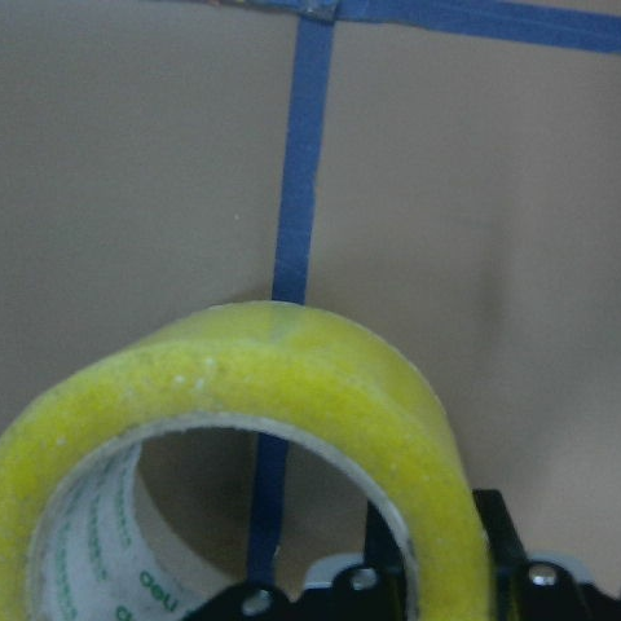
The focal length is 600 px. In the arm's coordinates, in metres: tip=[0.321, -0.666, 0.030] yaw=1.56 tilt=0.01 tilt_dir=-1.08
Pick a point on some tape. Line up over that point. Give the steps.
Tape: pixel (298, 374)
Where the gripper would land: (435, 529)
Offset right in the image ≈ -0.028 m
Offset up in the image ≈ 0.052 m
Image right, in the arm's axes = (cos(yaw), sin(yaw)) = (cos(1.56), sin(1.56)) = (0.011, 1.000)
Image up, in the arm's axes = (-sin(yaw), cos(yaw)) = (-1.000, 0.011)
Move = offset right · image right + offset up · image up = -0.028 · (0.011, 1.000) + 0.052 · (-1.000, 0.011) = (-0.052, -0.027) m
Goal = tip + move = (0.321, -0.666) + (-0.052, -0.027) = (0.269, -0.693) m
Distance to move = √((-0.052)² + (-0.027)²) = 0.059 m
Lined up before moving (within 0.02 m)? 0.059 ≥ 0.02, so no
